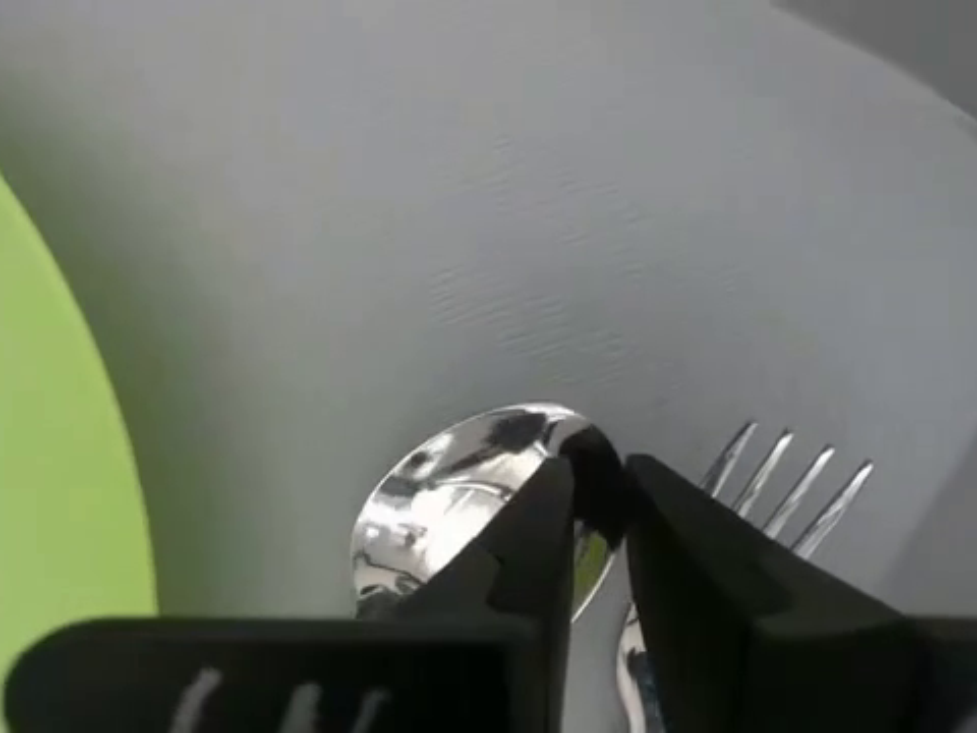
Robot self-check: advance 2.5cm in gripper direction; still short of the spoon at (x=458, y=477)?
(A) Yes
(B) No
(B) No
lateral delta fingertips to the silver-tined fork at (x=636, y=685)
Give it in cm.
1.0cm right
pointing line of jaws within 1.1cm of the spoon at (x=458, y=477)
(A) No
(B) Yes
(A) No
